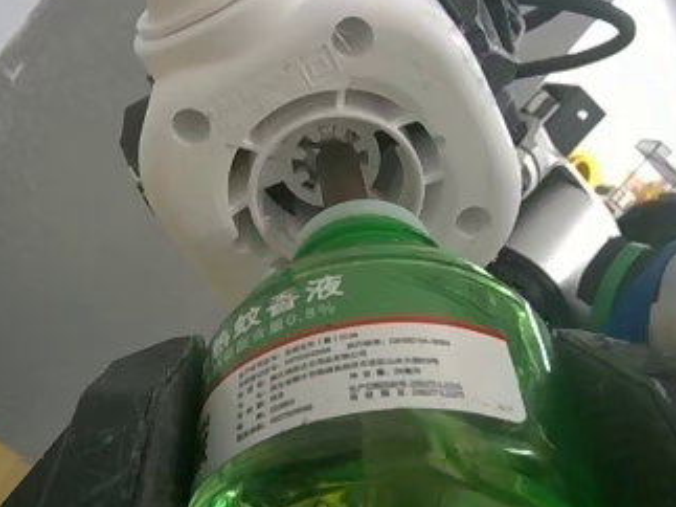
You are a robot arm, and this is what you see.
Give a pixel on the green bottle, and its distance along the optical axis in millimeters.

377,457, 74 mm

Quick one: the surface at 294,357 nearer the lens than the surface at 438,26? (yes/no)

yes

For this image, determine the depth of the surface at 47,76. Report lengths in millimeters. No need to be exact. Number only.

671

